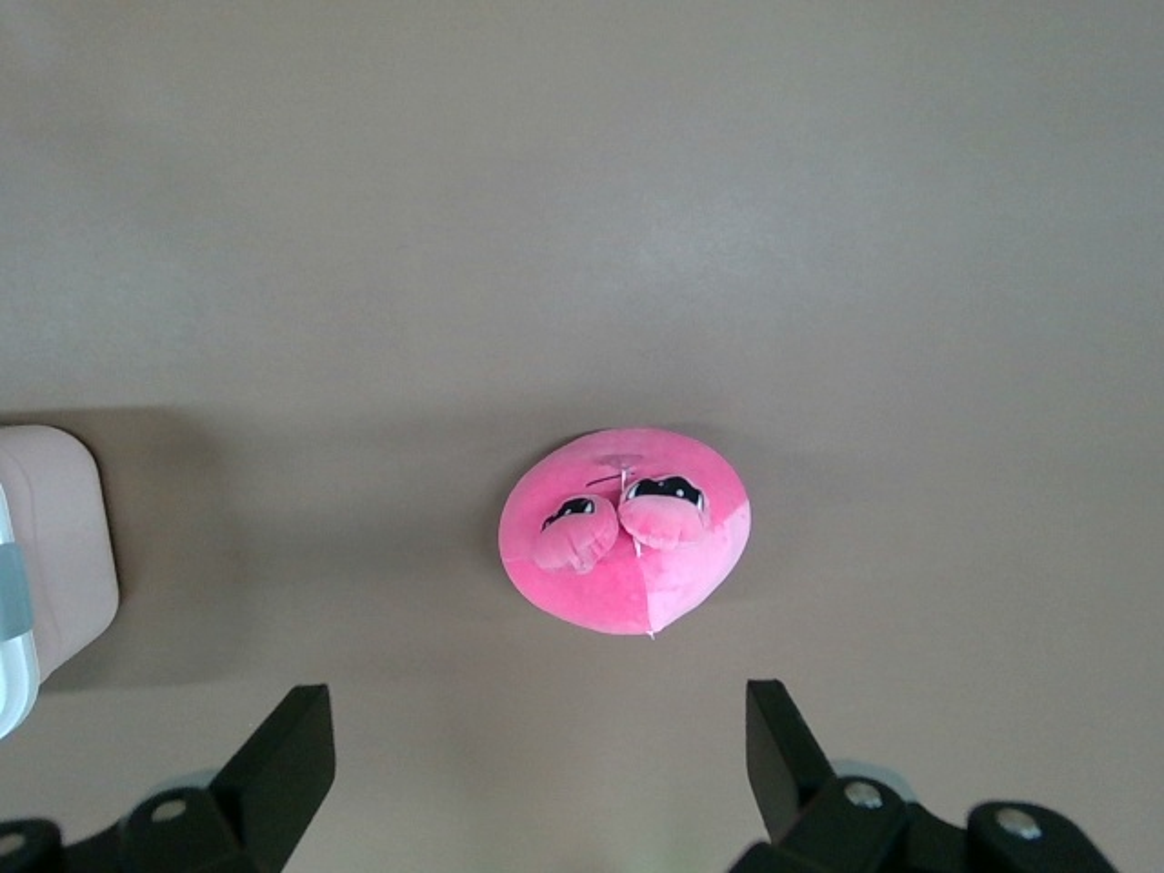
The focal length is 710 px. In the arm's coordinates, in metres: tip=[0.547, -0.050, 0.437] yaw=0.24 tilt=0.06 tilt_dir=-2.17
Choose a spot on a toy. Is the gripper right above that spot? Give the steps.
Toy: pixel (626, 526)
Going straight down, the gripper lands at: (587, 443)
Offset right in the picture ≈ 0.026 m
Offset up in the picture ≈ -0.036 m
Picture right, in the arm's axes = (cos(yaw), sin(yaw)) = (cos(0.24), sin(0.24)) = (0.971, 0.238)
Picture up, in the arm's axes = (-sin(yaw), cos(yaw)) = (-0.238, 0.971)
Move = offset right × picture right + offset up × picture up = 0.026 × (0.971, 0.238) + (-0.036) × (-0.238, 0.971) = (0.034, -0.029) m
New position = tip + move = (0.547, -0.050) + (0.034, -0.029) = (0.581, -0.079) m
Length of the move = √(0.034² + (-0.029)²) = 0.045 m
Lined up (within 0.02 m)? 0.045 ≥ 0.02, so no
